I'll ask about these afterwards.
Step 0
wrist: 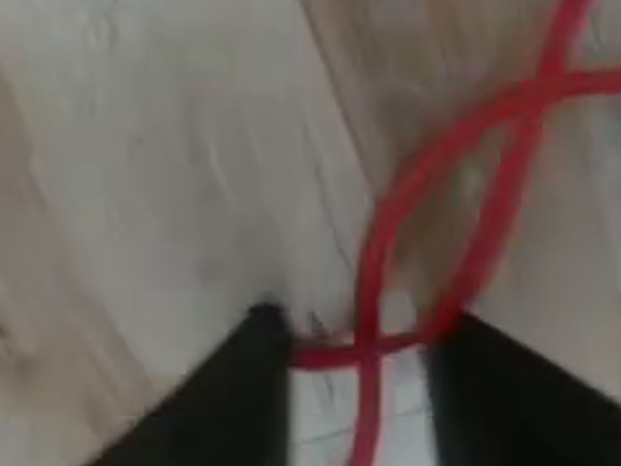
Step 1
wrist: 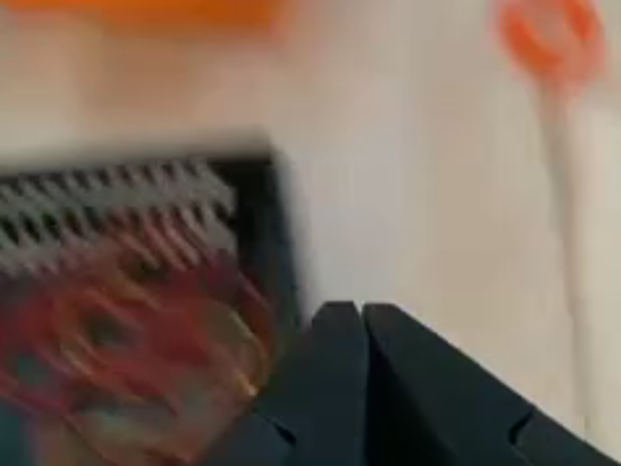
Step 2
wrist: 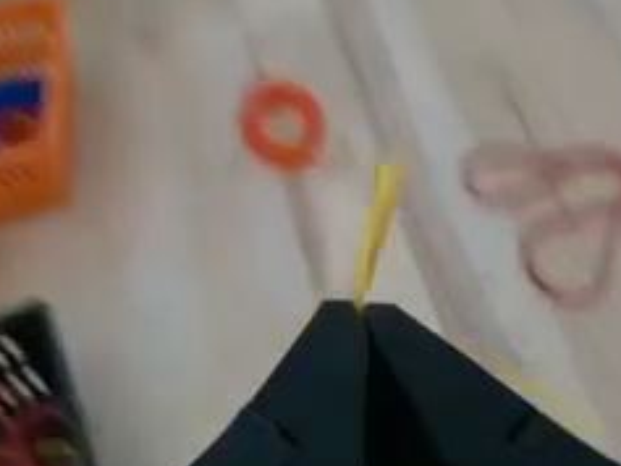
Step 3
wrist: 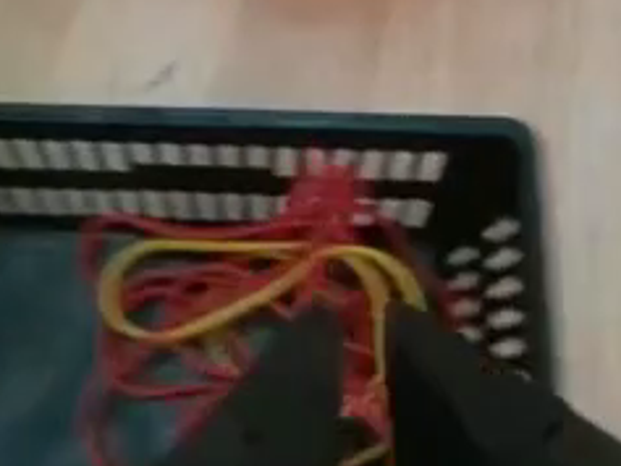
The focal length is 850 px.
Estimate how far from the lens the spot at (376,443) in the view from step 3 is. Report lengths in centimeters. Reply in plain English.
The spot at (376,443) in the view from step 3 is at a depth of 22.4 cm.
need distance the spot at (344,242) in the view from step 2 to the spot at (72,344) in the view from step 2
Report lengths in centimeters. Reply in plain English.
Measured point to point, the spot at (344,242) in the view from step 2 and the spot at (72,344) in the view from step 2 are 13.3 cm apart.
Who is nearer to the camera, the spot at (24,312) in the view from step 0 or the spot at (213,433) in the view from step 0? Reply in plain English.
Comparing how far the spot at (24,312) in the view from step 0 and the spot at (213,433) in the view from step 0 are from the camera, the nearer is the spot at (213,433) in the view from step 0.
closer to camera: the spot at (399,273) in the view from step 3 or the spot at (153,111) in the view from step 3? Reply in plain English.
Between the spot at (399,273) in the view from step 3 and the spot at (153,111) in the view from step 3, the lens is nearest to the spot at (153,111) in the view from step 3.
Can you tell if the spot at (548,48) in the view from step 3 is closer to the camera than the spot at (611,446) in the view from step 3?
no
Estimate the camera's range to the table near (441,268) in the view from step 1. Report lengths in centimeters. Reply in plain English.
Along the camera's viewing axis, the table near (441,268) in the view from step 1 is 31.3 cm out.
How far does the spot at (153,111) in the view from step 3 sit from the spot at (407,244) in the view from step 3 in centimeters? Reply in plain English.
Taking depth into account, the spot at (407,244) in the view from step 3 and the spot at (153,111) in the view from step 3 are 8.2 cm apart.
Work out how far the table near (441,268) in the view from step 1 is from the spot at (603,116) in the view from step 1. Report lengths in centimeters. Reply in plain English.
The direct distance between the table near (441,268) in the view from step 1 and the spot at (603,116) in the view from step 1 works out to 10.2 cm.
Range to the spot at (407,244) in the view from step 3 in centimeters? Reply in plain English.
From where the picture was taken, the spot at (407,244) in the view from step 3 is about 23.6 cm away.
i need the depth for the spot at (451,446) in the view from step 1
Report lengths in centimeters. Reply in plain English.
The z-distance from the camera to the spot at (451,446) in the view from step 1 is 7.0 cm.
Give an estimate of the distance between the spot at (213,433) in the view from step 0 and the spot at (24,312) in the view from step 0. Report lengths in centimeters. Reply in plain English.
The direct distance between the spot at (213,433) in the view from step 0 and the spot at (24,312) in the view from step 0 works out to 3.7 cm.
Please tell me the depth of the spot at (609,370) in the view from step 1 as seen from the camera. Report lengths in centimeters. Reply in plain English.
In camera coordinates, the spot at (609,370) in the view from step 1 has a depth of 29.6 cm.
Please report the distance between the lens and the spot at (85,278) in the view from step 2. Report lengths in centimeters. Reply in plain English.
From the look of it, the spot at (85,278) in the view from step 2 is 40.3 cm from the camera.
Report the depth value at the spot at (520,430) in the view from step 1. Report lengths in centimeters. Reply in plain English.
From the look of it, the spot at (520,430) in the view from step 1 is 7.3 cm from the camera.
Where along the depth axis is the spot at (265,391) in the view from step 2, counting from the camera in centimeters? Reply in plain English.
Relative to the camera, the spot at (265,391) in the view from step 2 sits at a depth of 8.0 cm.
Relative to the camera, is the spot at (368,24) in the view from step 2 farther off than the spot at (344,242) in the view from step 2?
yes
